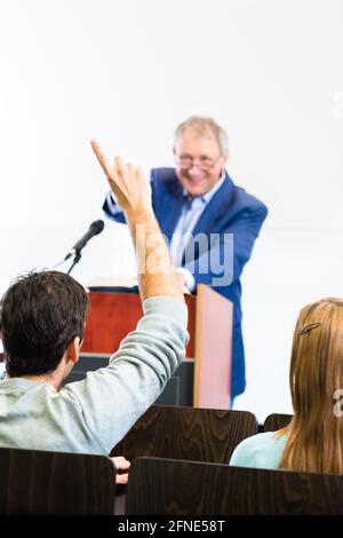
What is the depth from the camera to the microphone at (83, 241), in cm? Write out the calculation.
Edges: (101, 219), (66, 260)
Physical span parallel to the image plane ≈ 24.5 cm
Span in pixels = sqrt((101 - 66)^2 + (260 - 219)^2) = 54 px
Focal length ≈ 800 px
Depth = focal length * physical span / span in pixels = 800 * 24.5 / 54 = 363.0 cm
